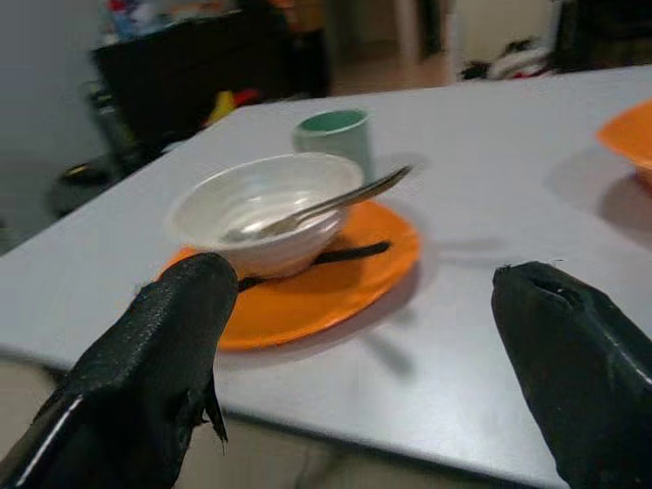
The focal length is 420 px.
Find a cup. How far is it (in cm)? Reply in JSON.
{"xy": [338, 132], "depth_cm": 40.9}
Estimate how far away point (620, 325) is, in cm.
6.7
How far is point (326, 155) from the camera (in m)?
0.393
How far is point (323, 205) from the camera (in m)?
0.306
